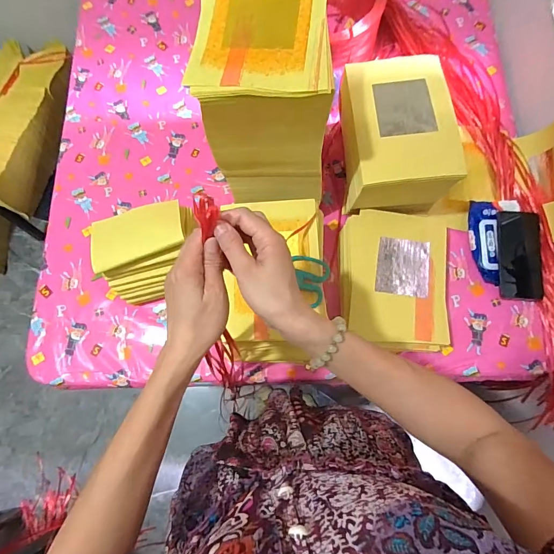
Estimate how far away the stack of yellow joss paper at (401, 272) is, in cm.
65.9
